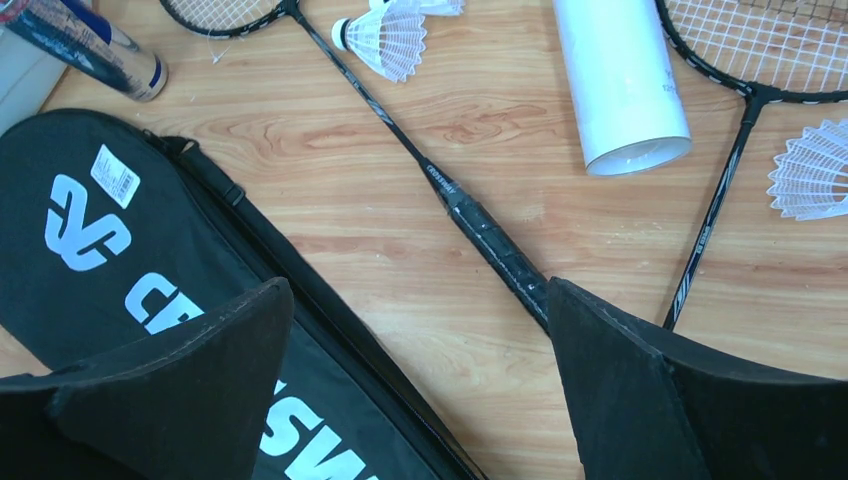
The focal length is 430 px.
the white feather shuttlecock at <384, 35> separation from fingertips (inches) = 10.2
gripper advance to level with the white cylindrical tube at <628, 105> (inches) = 6.0
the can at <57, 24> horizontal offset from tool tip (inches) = left by 11.0
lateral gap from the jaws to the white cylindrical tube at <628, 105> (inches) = right by 5.4
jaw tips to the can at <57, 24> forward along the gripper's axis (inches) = 10.2
